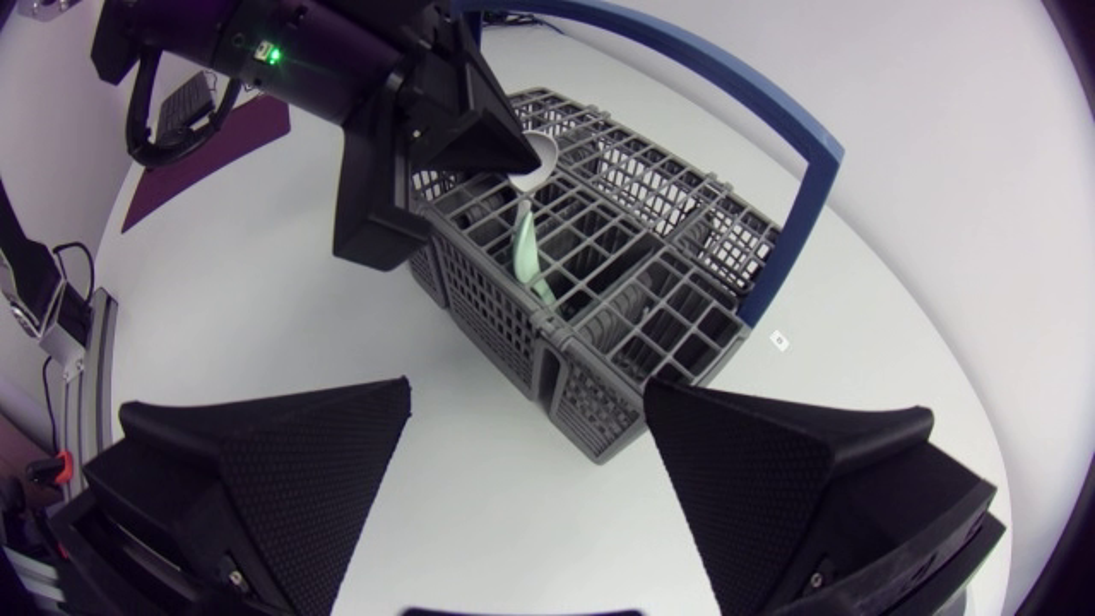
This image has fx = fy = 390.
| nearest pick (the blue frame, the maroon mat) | blue frame |
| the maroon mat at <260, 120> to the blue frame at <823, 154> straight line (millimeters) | 721 |
